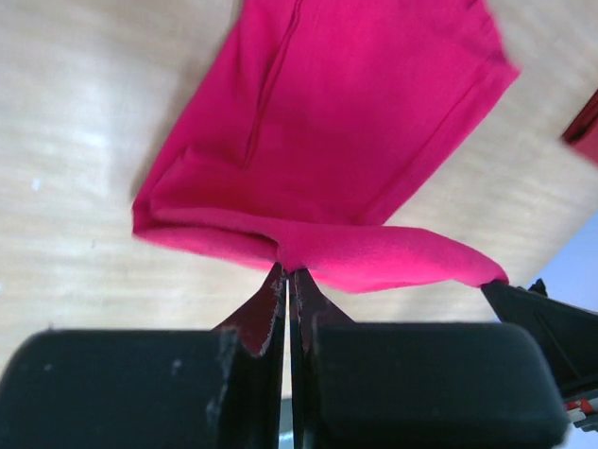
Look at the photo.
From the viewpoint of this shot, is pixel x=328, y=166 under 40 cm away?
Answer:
Yes.
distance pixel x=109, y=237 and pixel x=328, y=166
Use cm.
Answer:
~17.7 cm.
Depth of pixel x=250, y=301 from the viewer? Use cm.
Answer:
~10.3 cm.
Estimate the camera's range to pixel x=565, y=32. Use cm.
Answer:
~33.1 cm.
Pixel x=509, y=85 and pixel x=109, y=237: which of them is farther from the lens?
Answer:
Pixel x=509, y=85.
